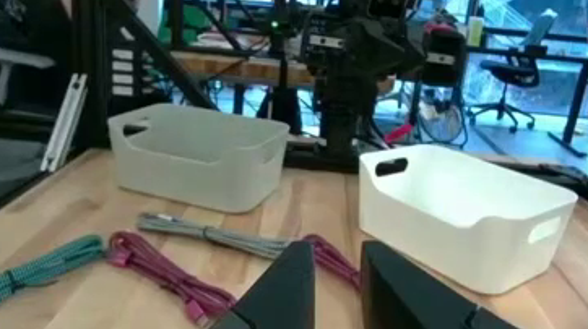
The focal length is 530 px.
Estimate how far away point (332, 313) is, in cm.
42.8
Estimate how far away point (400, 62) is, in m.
0.560
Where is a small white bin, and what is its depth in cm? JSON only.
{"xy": [436, 185], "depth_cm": 63.8}
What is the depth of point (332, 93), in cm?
73.2
